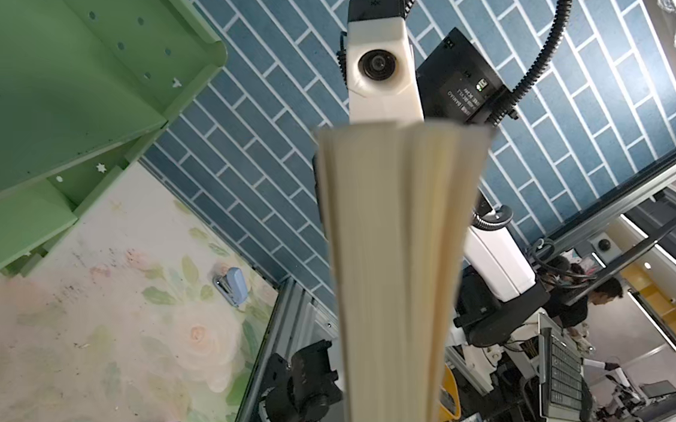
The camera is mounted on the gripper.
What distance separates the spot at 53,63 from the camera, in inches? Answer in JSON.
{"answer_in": 12.8}

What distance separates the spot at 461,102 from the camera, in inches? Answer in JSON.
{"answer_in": 11.2}

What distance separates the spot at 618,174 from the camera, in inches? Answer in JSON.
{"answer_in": 29.7}

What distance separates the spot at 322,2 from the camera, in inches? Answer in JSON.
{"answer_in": 27.0}

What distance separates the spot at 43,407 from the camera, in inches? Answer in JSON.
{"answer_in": 17.7}

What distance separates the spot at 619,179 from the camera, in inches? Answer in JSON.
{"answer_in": 29.9}

